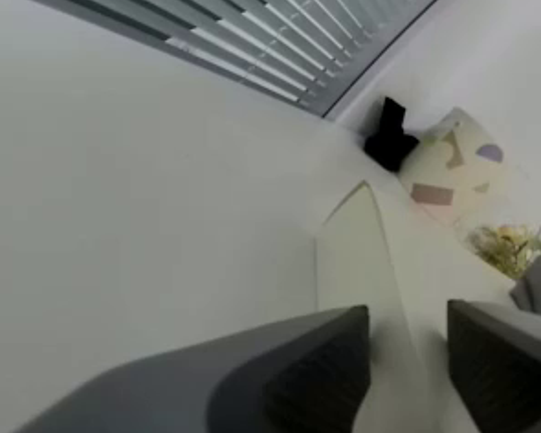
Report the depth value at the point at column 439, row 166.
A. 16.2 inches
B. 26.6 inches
A.
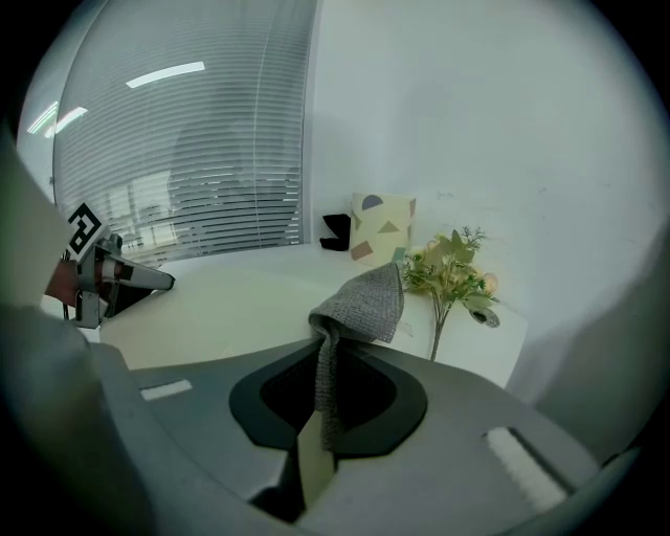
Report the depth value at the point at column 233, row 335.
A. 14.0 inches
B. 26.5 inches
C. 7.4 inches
C.
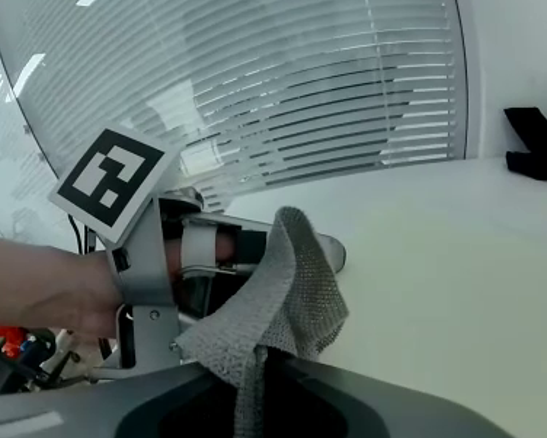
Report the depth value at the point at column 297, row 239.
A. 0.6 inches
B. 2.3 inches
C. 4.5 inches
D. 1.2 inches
C.
